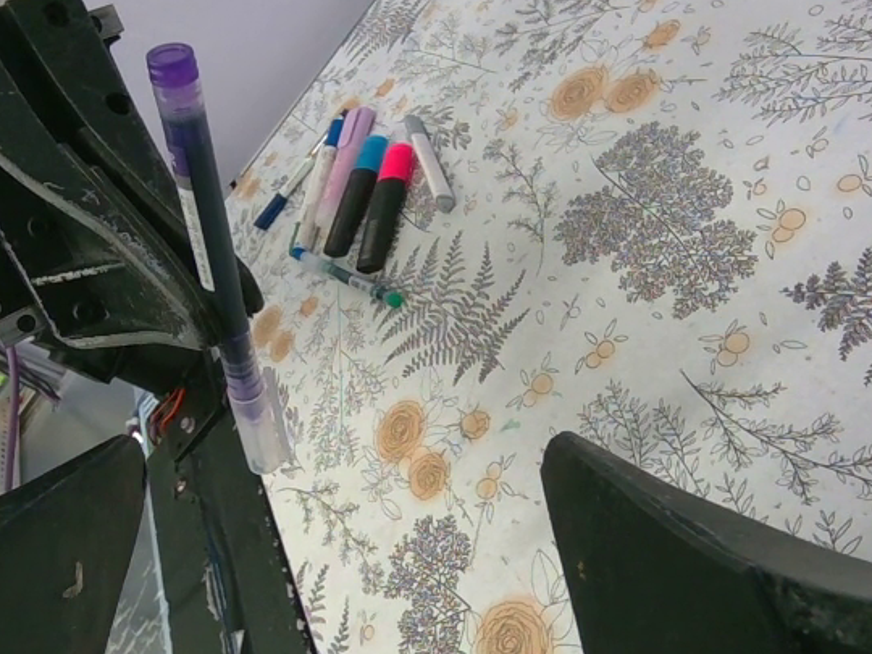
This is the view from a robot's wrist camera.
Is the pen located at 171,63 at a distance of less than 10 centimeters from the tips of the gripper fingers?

yes

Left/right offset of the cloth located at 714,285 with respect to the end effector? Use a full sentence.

Laterally, the cloth located at 714,285 lies away from the gripper tips by 16.6 centimeters to the right.

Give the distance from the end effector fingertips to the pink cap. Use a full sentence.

The gap between the jaw tips and the pink cap is about 41.9 centimeters.

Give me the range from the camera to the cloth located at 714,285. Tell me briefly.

The cloth located at 714,285 sits 31.3 centimeters from the camera.

